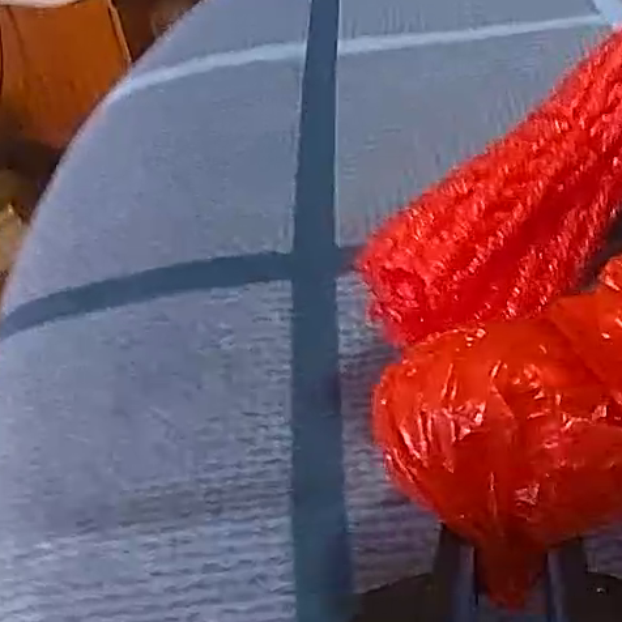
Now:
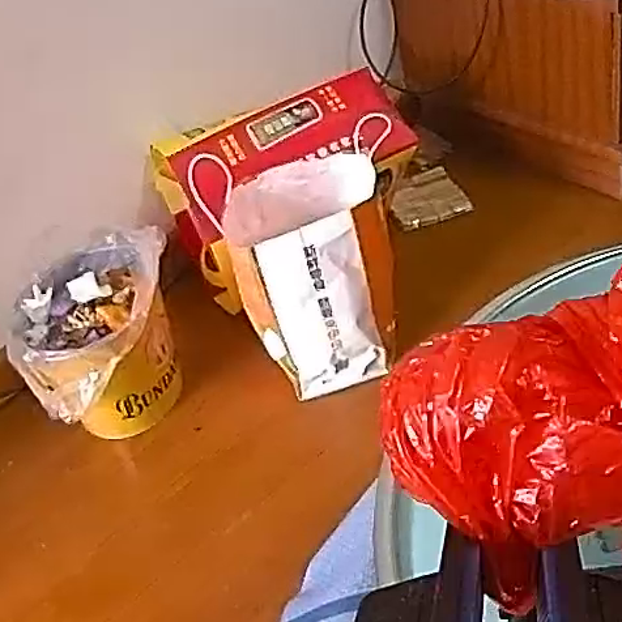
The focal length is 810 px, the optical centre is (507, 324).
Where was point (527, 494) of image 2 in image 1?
moved
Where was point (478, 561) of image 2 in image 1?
on the gripper
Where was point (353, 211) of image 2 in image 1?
out of view
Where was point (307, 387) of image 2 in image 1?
out of view
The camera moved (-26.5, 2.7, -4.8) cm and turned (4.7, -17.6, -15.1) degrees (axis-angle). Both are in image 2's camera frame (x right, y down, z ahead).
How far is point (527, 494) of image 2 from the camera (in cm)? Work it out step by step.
Same point in image 1: it moved, so can't triangulate
Estimated depth: about 10.0 cm
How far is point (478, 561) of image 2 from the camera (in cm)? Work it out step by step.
Same point in image 1: it moves with the camera, so can't triangulate
Estimated depth: about 10.2 cm
